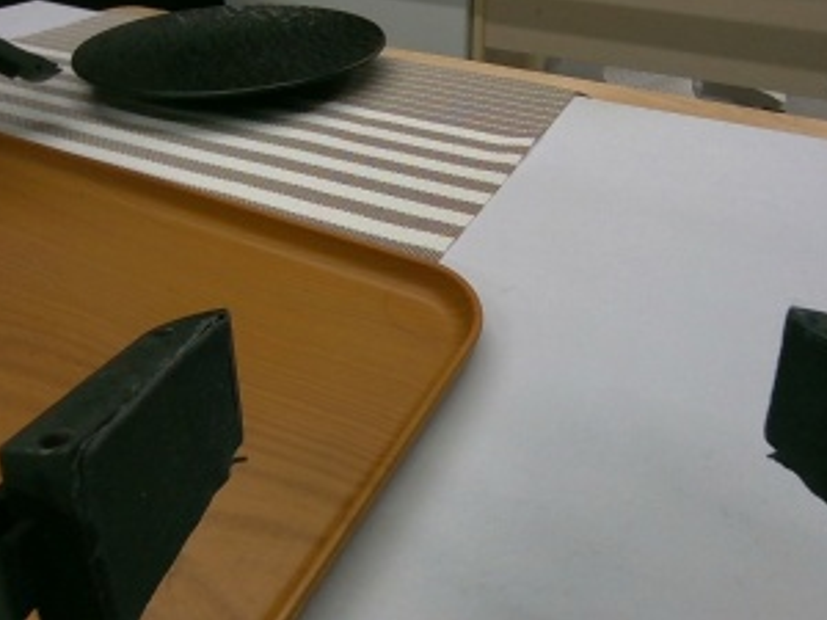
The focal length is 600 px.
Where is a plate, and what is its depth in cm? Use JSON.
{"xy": [254, 50], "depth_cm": 44.4}
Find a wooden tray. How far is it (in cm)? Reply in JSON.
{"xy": [45, 252], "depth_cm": 24.6}
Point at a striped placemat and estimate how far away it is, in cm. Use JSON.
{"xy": [381, 161], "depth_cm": 32.2}
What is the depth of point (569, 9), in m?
1.358
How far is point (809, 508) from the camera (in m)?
0.163
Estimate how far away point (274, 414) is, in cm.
18.3
